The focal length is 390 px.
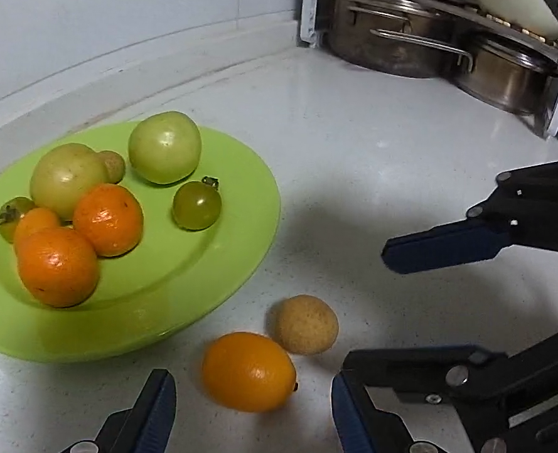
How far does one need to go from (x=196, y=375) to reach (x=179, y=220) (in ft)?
0.304

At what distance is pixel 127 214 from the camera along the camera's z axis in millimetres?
194

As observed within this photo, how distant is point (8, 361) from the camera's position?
0.154 m

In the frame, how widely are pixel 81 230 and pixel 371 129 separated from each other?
0.281 metres

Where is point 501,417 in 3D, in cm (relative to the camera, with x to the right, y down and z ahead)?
(6.2, 4.9, 8.2)

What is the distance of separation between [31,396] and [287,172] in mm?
229

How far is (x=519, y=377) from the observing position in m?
0.084

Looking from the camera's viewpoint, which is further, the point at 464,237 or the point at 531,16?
the point at 531,16

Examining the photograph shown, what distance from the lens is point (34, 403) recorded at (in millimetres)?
140

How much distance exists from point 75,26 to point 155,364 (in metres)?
0.321

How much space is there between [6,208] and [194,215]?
0.122 meters

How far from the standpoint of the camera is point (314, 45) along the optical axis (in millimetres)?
581

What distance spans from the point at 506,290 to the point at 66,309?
0.261 metres

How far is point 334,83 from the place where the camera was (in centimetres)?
46.1

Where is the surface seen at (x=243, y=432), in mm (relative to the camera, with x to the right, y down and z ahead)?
(-14, 85, 144)

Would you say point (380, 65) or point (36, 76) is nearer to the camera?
point (36, 76)

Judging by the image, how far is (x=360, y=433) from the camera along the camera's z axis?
0.082 meters

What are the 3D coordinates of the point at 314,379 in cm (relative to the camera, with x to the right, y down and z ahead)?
(1.7, 6.9, 16.5)

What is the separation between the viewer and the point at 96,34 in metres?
0.320

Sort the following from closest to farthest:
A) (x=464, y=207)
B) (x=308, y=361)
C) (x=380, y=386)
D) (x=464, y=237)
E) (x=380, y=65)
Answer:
(x=380, y=386) → (x=464, y=237) → (x=308, y=361) → (x=464, y=207) → (x=380, y=65)

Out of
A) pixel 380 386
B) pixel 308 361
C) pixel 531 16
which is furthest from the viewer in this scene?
pixel 531 16

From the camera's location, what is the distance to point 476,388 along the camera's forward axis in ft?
0.299

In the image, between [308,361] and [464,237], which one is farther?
[308,361]
